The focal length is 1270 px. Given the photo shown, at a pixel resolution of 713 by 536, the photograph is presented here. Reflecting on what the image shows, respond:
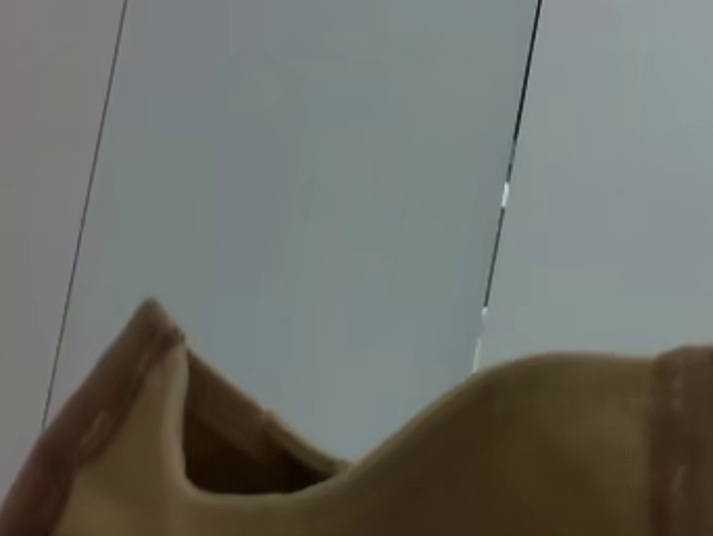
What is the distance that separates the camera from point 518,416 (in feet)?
0.657

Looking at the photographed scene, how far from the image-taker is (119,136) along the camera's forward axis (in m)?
0.607

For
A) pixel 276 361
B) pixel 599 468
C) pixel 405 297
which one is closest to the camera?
pixel 599 468

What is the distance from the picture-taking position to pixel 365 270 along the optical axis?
30.77 inches

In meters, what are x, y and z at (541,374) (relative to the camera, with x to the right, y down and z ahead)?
(0.029, 0.017, 0.199)

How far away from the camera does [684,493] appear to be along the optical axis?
189 millimetres

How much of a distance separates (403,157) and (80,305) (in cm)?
27.6

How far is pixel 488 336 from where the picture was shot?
88.6 centimetres

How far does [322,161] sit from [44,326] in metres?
0.219

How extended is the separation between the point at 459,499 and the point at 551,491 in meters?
0.015

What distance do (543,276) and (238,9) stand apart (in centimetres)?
31.4

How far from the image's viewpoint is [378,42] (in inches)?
30.32

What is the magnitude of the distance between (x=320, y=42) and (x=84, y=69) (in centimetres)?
17.9

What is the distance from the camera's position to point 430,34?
2.671 feet

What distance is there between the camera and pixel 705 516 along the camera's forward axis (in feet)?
0.618

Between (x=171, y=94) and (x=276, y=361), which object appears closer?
(x=171, y=94)

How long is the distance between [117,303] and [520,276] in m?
0.354

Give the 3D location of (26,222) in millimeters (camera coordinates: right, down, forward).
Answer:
(-147, -20, 564)

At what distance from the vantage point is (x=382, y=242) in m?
0.794

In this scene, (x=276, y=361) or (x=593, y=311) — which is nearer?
(x=276, y=361)

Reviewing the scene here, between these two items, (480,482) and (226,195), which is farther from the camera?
(226,195)

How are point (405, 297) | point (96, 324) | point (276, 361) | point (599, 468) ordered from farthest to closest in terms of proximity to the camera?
point (405, 297)
point (276, 361)
point (96, 324)
point (599, 468)

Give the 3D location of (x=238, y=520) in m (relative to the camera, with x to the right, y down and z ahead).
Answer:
(-0.020, 0.042, 0.212)
